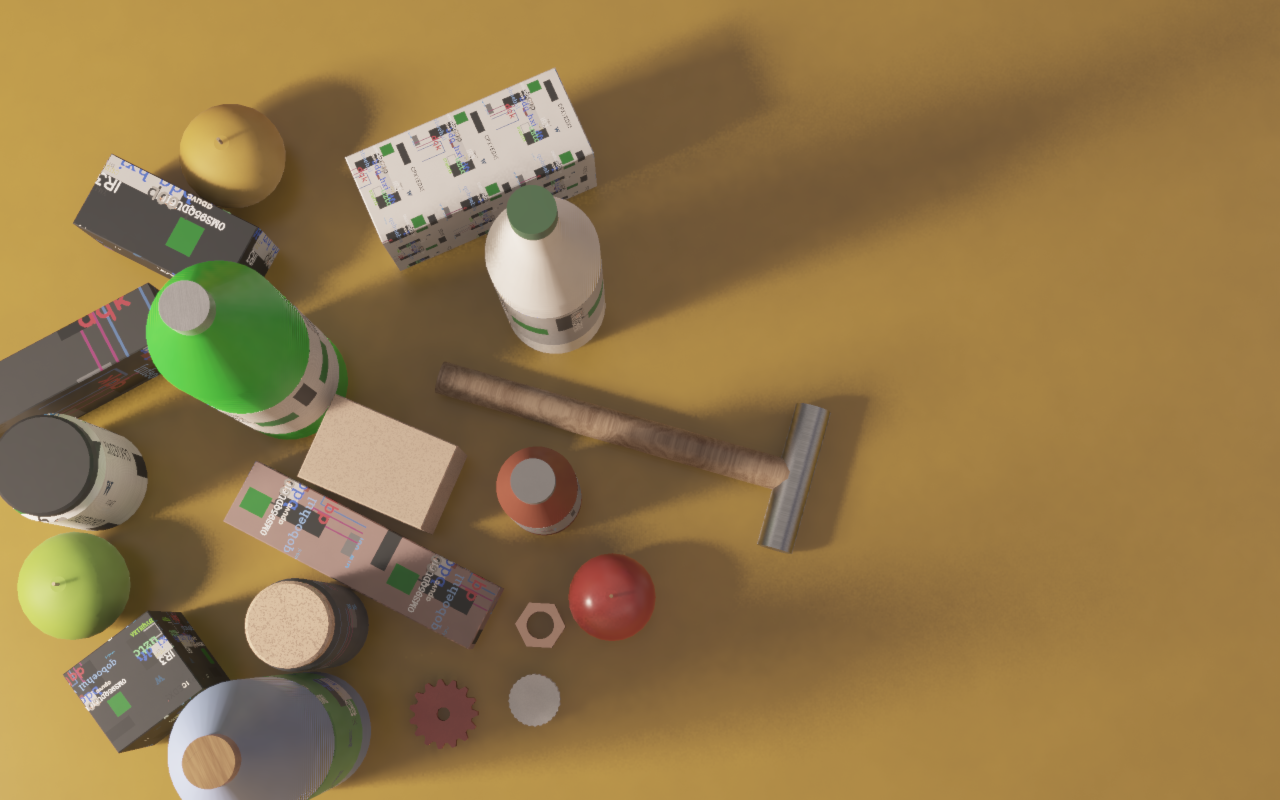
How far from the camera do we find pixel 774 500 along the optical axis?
1.287m

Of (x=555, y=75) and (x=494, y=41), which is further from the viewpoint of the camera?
(x=494, y=41)

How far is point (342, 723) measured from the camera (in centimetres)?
117.1

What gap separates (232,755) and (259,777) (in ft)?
0.143

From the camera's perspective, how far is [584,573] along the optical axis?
125.3cm

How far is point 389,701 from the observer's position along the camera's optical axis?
50.71 inches

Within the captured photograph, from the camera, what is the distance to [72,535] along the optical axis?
125.3 cm

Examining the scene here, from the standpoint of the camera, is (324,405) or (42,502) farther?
(324,405)

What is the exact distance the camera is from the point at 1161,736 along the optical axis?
1285 millimetres

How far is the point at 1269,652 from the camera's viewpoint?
129.3 centimetres

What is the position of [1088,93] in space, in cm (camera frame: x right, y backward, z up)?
(34.9, -135.1, 23.9)

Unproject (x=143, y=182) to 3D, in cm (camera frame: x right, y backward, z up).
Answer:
(-36.1, -126.3, 15.8)

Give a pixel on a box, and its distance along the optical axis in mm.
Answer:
(383, 464), 1240 mm

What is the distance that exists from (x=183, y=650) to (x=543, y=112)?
460mm

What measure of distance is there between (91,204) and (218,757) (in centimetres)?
47.3

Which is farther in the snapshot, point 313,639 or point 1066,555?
point 1066,555

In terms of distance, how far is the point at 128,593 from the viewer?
1267 millimetres

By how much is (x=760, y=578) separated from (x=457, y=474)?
0.787 feet

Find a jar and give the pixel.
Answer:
[306,625]
